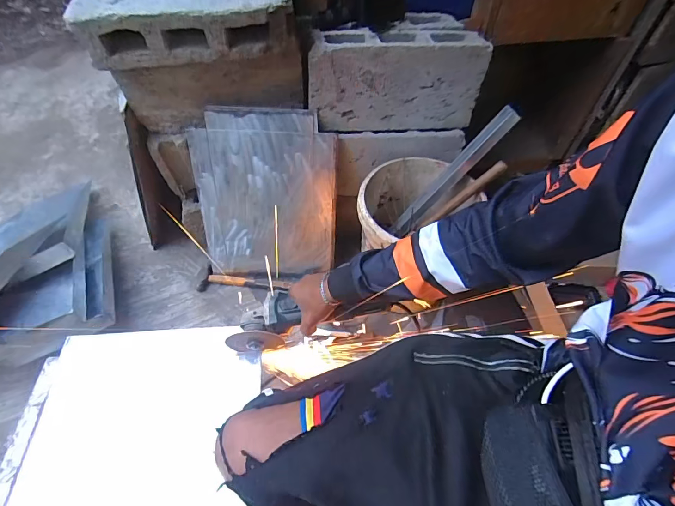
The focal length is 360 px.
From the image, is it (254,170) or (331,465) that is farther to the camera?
(254,170)

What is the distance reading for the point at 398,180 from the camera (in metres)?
0.945

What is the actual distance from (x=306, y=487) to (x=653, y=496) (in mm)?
296

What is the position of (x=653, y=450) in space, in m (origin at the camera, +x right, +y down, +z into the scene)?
(0.204, 0.127, 0.229)

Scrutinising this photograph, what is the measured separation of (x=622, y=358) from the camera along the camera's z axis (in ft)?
0.849

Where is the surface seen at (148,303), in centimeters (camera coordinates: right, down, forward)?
(-54.6, 14.6, 102.7)

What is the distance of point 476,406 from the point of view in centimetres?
37.9

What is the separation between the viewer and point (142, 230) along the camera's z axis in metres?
1.208

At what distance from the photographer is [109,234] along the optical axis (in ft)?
3.788

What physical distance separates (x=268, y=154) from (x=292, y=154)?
0.193 feet

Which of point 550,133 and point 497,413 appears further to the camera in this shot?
point 550,133

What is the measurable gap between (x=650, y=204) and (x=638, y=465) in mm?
173

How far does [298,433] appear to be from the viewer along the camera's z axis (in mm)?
377

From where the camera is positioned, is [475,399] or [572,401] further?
[475,399]

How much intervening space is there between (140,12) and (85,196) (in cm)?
77.1

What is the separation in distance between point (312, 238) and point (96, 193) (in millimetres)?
869

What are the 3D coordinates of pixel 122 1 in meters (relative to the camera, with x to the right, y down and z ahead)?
(-0.385, -0.452, 0.638)

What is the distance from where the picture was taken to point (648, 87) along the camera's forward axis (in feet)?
3.386

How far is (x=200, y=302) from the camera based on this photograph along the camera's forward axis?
1033mm

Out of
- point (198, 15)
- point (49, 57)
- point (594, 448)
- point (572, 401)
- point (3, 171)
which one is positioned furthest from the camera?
point (49, 57)

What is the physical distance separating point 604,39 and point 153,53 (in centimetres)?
117.4

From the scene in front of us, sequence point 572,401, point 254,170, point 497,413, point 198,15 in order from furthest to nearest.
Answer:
point 254,170 → point 198,15 → point 497,413 → point 572,401

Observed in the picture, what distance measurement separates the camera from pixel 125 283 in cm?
104.1
